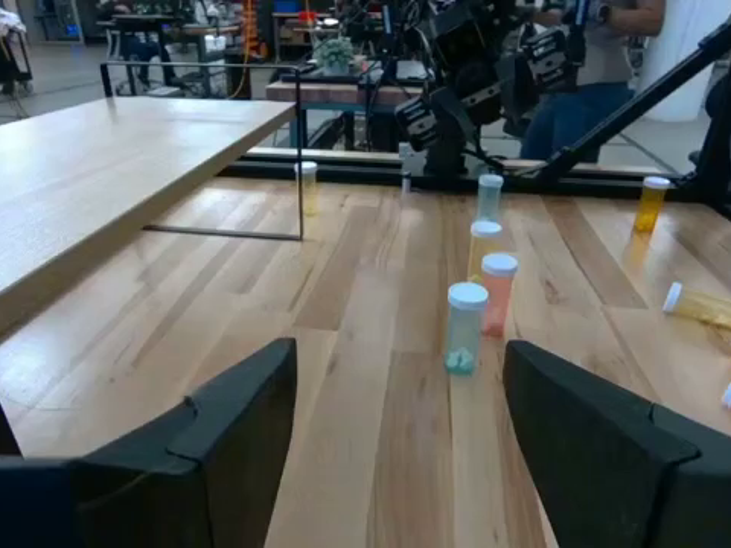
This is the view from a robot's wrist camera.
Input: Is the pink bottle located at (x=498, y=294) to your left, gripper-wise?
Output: No
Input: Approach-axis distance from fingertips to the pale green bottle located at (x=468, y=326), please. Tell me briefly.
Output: 20.7 centimetres ahead.
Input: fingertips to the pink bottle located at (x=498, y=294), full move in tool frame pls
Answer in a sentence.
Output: Move 9.1 centimetres right, 8.6 centimetres down and 25.6 centimetres forward.
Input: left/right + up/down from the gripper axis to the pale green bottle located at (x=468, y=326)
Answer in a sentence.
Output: Move 5.8 centimetres right and 8.9 centimetres down.
